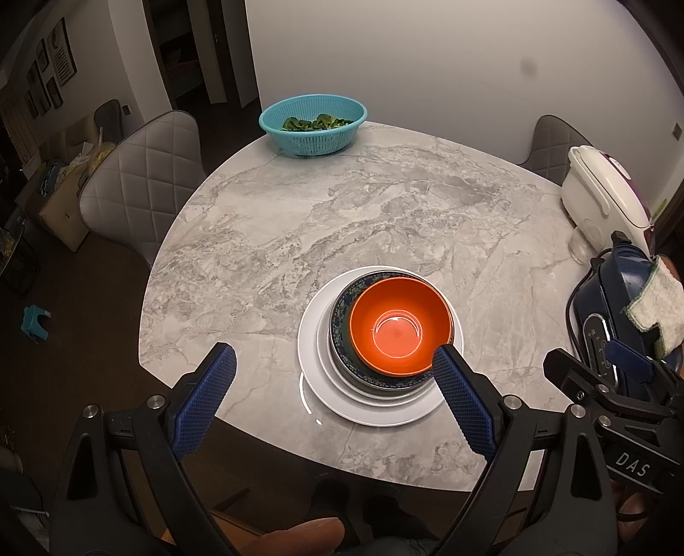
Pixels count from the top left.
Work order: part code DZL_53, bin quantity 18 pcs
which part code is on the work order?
DZL_53
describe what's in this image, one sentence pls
A gripper with blue textured pads reaches over a marble-look table holding stacked dishes, a basket of leafy greens and a couple of appliances.
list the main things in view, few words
Table, stacked bowls and plates, colander with greens, chairs, appliances
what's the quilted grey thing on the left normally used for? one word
Sitting
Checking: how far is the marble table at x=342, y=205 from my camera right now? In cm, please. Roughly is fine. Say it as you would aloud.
forty-nine centimetres
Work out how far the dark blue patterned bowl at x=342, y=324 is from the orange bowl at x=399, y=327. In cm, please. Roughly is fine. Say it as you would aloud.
seven centimetres
